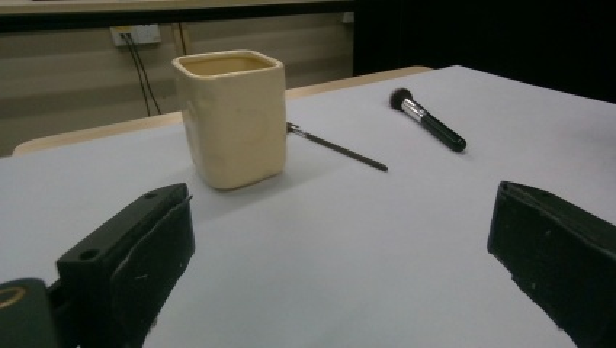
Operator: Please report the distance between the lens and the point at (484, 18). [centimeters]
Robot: Estimated at 113.5 cm.
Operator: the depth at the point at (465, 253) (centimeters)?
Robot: 23.3 cm from the camera.
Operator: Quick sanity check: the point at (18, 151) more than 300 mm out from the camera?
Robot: yes
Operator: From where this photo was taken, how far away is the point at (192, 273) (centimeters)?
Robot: Roughly 21.5 cm from the viewpoint.
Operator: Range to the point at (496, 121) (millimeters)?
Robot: That's 442 mm.
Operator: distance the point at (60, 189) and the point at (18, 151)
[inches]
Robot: approx 7.1 in
